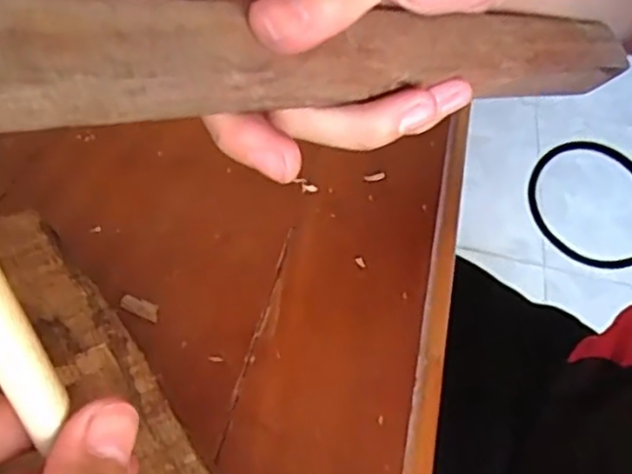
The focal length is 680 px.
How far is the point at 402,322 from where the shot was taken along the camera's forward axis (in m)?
0.295

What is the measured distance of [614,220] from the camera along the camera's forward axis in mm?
1347

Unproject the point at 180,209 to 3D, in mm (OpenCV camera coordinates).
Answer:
(-64, -13, 313)

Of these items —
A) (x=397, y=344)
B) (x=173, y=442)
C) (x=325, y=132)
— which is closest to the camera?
(x=173, y=442)

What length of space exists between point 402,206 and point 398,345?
8.0 cm

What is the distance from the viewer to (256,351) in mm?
273

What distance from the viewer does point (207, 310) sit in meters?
0.283

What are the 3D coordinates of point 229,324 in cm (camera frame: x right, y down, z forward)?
(-3.6, 3.7, 28.0)

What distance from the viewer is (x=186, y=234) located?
0.308 m

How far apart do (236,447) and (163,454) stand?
0.166 feet

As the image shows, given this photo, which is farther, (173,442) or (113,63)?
(173,442)

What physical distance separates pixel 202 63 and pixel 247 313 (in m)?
0.134

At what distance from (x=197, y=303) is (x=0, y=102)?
0.497 ft

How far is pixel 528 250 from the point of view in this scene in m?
1.328

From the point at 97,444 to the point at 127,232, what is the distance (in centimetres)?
17.1

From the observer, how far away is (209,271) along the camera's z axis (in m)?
0.298

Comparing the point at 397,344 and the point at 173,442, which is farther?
the point at 397,344

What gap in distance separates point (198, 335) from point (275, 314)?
0.110ft

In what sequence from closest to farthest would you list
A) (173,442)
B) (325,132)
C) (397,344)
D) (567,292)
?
(173,442)
(325,132)
(397,344)
(567,292)

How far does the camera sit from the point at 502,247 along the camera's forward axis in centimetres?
136.5

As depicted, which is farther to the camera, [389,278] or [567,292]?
[567,292]

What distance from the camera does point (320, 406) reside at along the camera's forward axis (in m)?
0.261

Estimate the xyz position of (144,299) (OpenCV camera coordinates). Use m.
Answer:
(-0.072, 0.026, 0.281)
